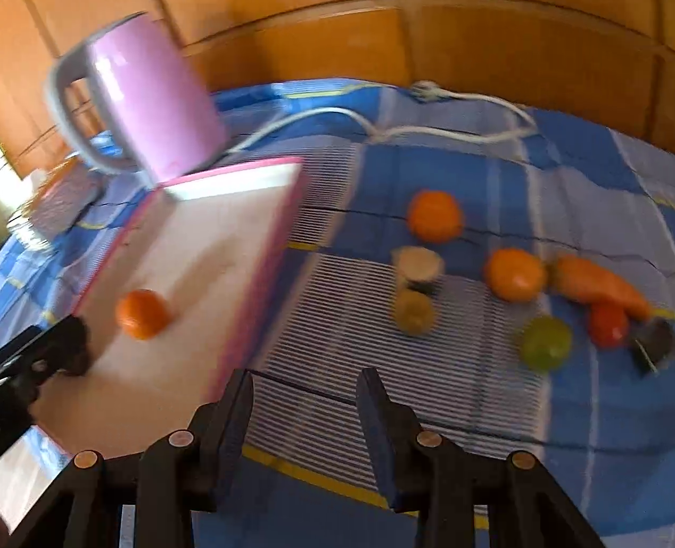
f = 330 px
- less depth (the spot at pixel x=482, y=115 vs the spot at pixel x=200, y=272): spot at pixel x=200, y=272
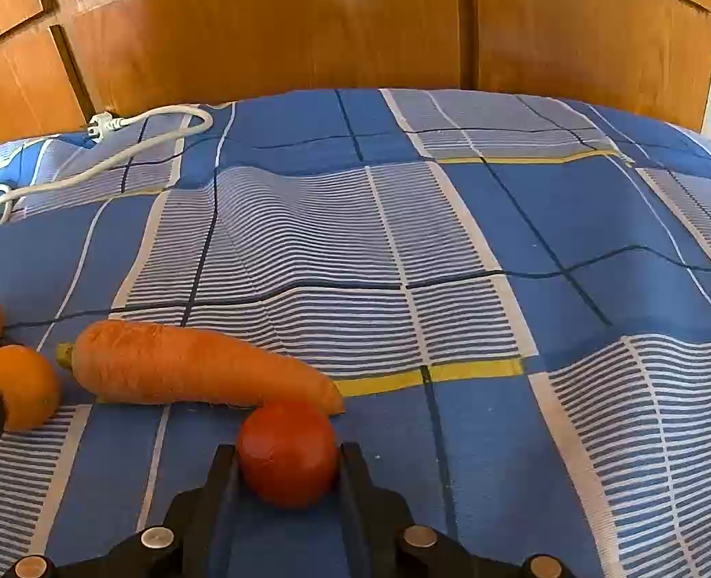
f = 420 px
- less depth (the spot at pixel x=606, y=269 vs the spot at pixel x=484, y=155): spot at pixel x=606, y=269
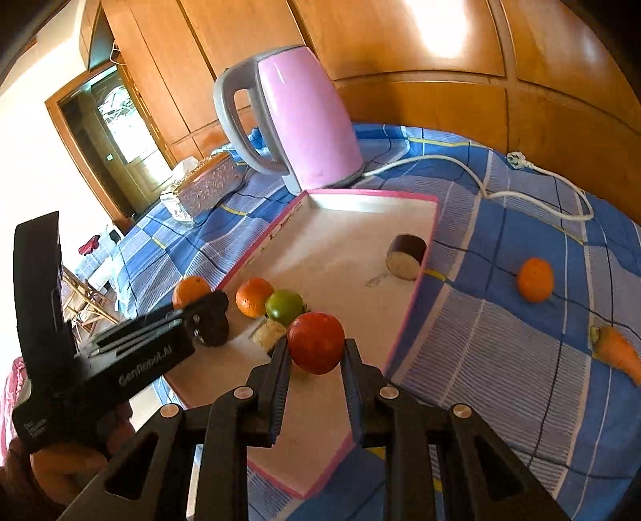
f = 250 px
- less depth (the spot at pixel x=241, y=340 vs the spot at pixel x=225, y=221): spot at pixel x=241, y=340
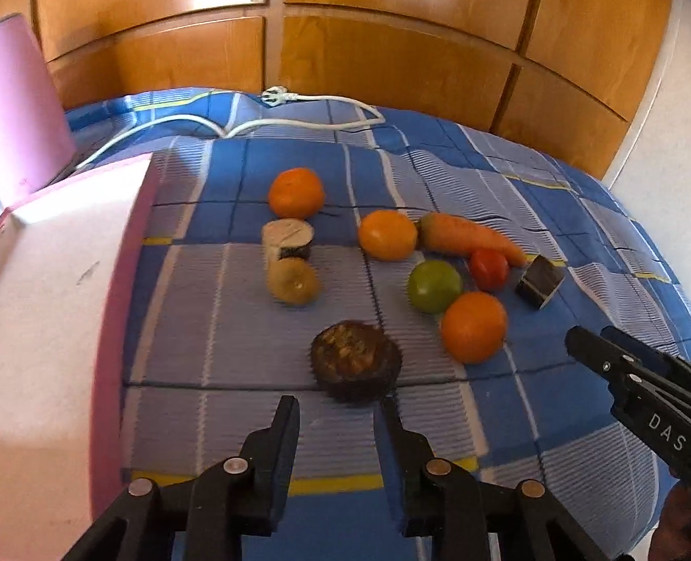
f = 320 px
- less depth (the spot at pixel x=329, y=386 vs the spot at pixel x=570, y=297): spot at pixel x=329, y=386
